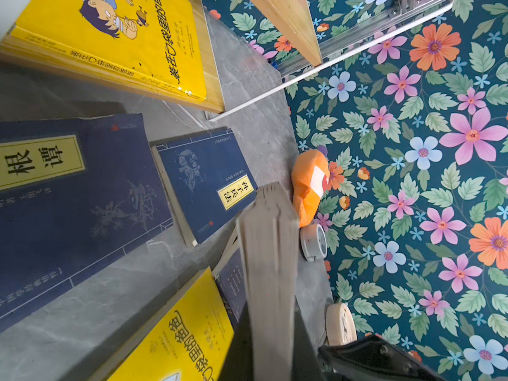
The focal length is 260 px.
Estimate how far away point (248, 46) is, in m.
0.70
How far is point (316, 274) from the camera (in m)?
0.70
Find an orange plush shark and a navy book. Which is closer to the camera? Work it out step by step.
Orange plush shark: at (309, 176), depth ≈ 64.7 cm
Navy book: at (41, 199), depth ≈ 20.3 cm
Compare the depths: 20.3 < 64.7
Closer to the camera: navy book
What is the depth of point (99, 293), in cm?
23.7
